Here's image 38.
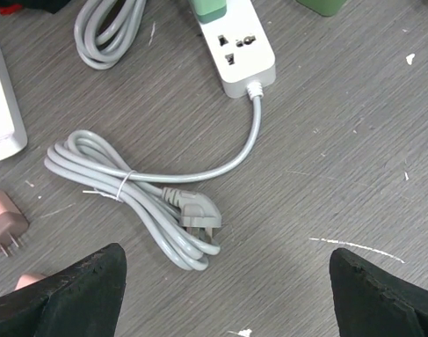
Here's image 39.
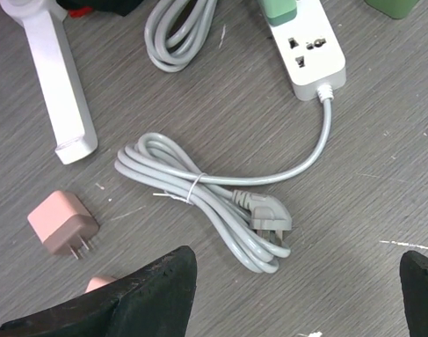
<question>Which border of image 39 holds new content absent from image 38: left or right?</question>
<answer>left</answer>
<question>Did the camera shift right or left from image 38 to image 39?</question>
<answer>left</answer>
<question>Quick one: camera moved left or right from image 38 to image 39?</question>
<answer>left</answer>
